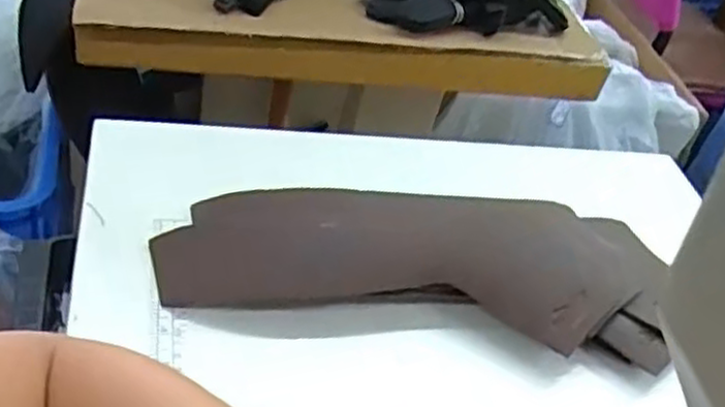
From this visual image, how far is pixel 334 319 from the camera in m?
0.504

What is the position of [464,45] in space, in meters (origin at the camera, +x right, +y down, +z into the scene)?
(0.104, -0.161, 0.784)

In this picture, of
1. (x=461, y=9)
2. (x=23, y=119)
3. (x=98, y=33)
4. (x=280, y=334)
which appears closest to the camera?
(x=280, y=334)

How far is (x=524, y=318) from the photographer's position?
0.518 metres

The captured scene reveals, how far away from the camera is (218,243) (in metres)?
0.515

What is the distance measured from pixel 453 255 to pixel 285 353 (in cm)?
13.2

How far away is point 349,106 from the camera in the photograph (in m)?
0.859

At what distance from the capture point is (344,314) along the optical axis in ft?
1.661

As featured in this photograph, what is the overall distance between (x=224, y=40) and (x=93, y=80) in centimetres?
19.0

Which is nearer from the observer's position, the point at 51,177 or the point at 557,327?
the point at 557,327

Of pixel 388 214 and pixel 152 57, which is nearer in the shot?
pixel 388 214

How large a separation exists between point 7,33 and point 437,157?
1.813ft

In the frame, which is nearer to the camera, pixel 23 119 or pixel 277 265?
pixel 277 265

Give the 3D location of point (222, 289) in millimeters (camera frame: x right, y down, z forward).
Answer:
(-89, 55, 489)

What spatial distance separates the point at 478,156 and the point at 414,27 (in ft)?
0.591

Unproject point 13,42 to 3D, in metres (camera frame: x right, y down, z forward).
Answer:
(-0.409, -0.188, 0.901)

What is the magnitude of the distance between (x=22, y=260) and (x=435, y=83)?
453 millimetres

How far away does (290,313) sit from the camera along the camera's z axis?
501 millimetres

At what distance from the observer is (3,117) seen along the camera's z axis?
0.904 m

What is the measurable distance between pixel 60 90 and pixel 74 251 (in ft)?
1.149

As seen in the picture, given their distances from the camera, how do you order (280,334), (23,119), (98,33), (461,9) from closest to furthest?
(280,334), (98,33), (461,9), (23,119)

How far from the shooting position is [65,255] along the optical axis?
22.61 inches

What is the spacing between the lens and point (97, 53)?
28.95 inches
